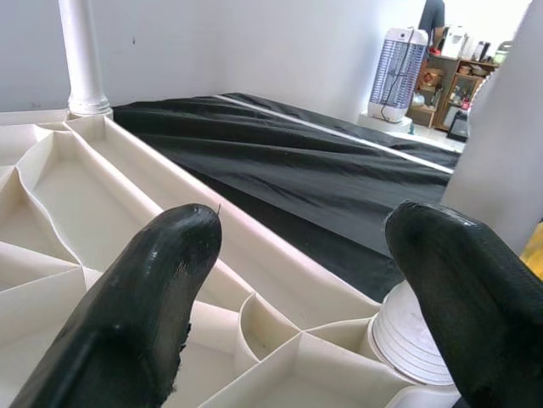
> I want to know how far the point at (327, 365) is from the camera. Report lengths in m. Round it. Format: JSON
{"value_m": 0.17}
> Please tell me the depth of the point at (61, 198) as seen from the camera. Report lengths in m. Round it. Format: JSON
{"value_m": 0.29}
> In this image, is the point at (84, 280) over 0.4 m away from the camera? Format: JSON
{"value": false}
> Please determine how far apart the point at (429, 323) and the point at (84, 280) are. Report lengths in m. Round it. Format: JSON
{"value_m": 0.18}
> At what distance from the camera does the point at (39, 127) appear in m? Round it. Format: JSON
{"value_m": 0.38}
